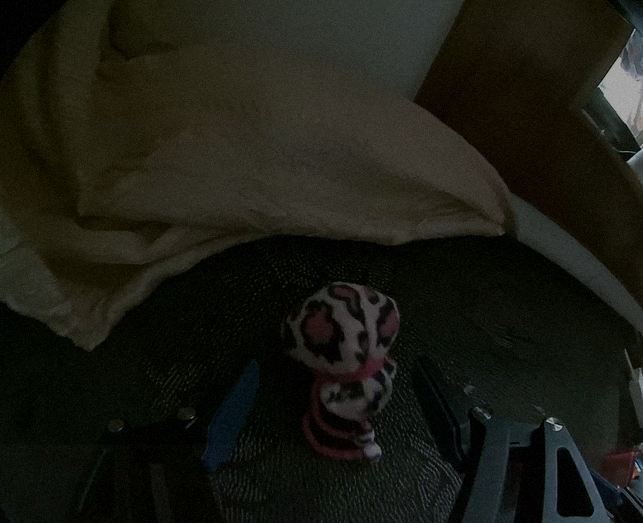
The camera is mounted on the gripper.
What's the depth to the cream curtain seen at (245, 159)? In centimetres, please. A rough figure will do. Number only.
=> 13
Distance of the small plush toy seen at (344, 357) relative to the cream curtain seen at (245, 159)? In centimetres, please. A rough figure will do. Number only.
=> 11
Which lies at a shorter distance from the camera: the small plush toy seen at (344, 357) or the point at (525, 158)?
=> small plush toy seen at (344, 357)
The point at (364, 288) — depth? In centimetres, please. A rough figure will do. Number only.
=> 13
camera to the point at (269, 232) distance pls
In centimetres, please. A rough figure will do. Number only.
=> 15
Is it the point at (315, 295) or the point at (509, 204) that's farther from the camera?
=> point at (509, 204)
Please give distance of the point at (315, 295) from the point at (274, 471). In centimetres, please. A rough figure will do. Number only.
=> 10
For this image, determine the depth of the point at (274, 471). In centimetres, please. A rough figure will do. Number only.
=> 11
